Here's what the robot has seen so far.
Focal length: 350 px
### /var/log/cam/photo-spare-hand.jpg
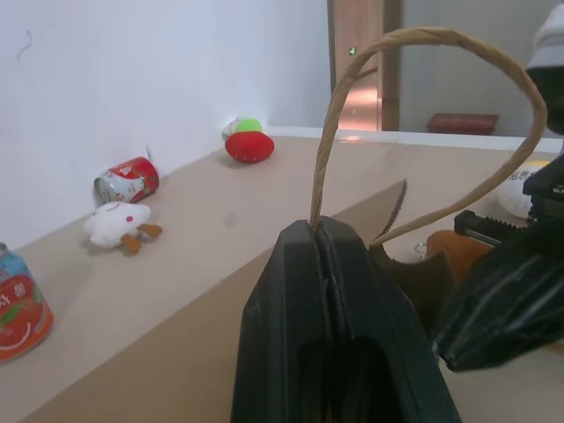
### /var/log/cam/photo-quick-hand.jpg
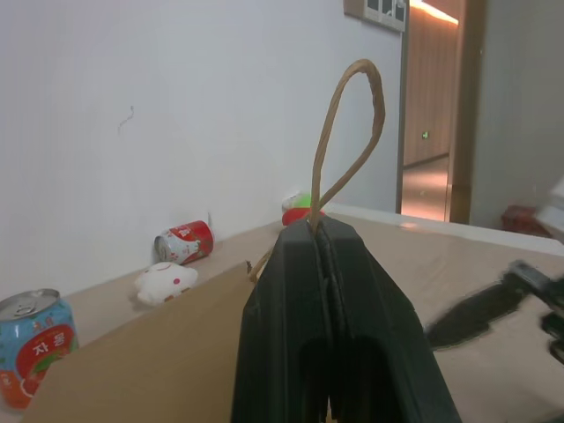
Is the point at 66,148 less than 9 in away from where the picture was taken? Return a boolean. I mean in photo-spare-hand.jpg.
false
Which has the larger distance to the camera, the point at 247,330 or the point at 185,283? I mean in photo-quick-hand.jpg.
the point at 185,283
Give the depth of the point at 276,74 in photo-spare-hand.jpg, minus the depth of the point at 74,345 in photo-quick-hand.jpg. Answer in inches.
23.3 in
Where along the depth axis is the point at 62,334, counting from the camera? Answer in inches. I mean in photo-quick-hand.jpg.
around 12.0 in
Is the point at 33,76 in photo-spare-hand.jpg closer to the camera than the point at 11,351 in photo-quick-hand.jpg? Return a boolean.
false
